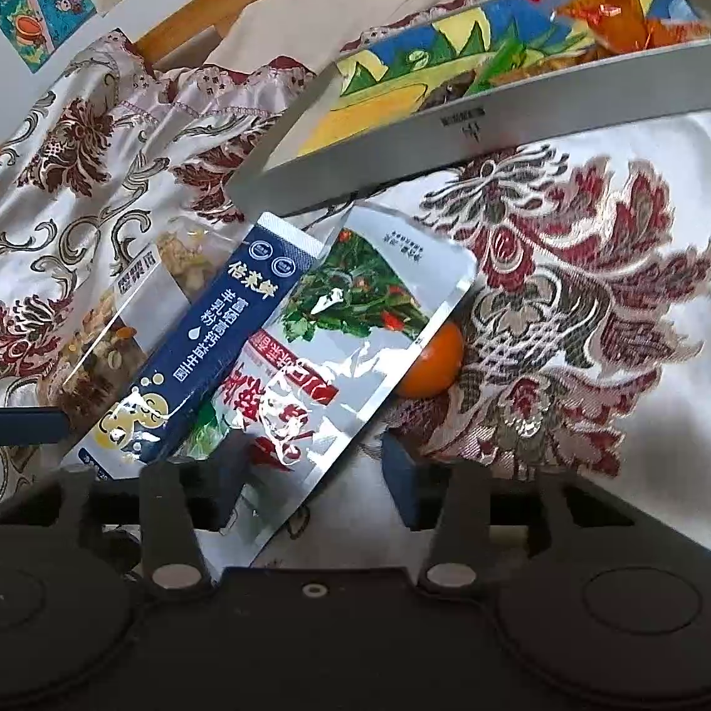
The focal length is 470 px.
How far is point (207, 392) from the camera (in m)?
0.21
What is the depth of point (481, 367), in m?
0.16
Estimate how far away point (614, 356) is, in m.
0.13
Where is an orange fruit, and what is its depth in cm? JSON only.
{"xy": [433, 372], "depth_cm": 16.0}
